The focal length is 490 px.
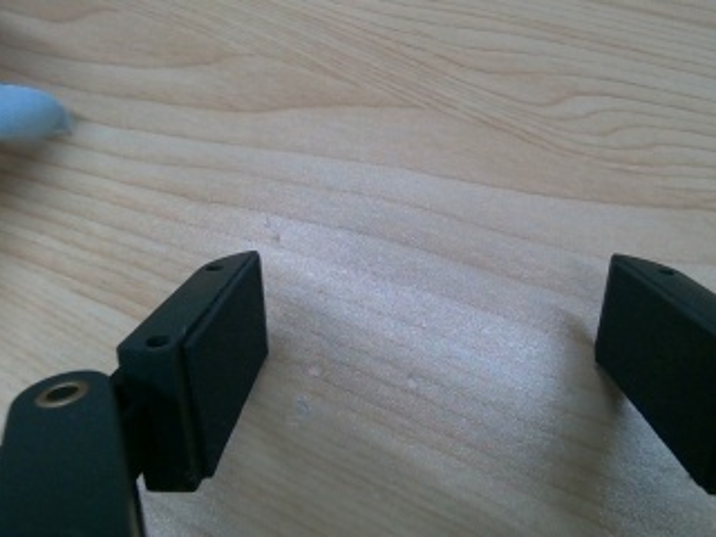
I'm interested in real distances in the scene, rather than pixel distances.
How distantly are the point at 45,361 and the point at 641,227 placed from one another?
0.137 m

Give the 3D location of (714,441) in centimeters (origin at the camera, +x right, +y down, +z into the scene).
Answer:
(4.7, 2.3, 6.0)

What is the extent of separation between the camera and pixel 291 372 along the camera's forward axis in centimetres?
10.1

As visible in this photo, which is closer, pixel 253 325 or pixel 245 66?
pixel 253 325

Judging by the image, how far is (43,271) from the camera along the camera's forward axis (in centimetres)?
11.7

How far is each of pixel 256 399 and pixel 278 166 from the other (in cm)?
5.9

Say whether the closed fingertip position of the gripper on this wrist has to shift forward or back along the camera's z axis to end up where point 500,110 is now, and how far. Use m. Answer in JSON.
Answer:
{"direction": "forward", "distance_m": 0.021}

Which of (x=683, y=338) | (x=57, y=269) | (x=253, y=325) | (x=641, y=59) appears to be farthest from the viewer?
(x=641, y=59)

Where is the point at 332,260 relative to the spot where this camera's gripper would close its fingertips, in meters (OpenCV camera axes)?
(-0.023, -0.008, 0.002)

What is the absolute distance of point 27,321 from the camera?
0.364ft

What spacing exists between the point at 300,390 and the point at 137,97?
0.324 feet

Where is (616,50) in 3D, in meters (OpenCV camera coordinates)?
(0.078, -0.066, 0.141)

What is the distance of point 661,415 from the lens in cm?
7.1

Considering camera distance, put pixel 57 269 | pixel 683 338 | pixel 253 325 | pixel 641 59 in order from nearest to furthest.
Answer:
pixel 683 338 → pixel 253 325 → pixel 57 269 → pixel 641 59

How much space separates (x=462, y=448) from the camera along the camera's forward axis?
92 millimetres

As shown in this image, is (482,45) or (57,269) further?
(482,45)

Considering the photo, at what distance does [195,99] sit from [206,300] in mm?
92

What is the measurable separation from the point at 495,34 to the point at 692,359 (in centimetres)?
11.9

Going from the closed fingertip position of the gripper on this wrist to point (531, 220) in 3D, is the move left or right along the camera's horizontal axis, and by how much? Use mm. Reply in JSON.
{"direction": "right", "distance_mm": 25}

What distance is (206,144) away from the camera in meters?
0.132

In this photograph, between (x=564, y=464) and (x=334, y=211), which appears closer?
(x=564, y=464)

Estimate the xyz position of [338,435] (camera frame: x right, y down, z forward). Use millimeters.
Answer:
(-4, 32, 95)

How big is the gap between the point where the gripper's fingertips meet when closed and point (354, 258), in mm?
20

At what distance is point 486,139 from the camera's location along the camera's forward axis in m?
0.128

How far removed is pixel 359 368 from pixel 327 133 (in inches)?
2.57

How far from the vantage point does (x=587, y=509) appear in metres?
0.085

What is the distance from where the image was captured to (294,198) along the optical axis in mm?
122
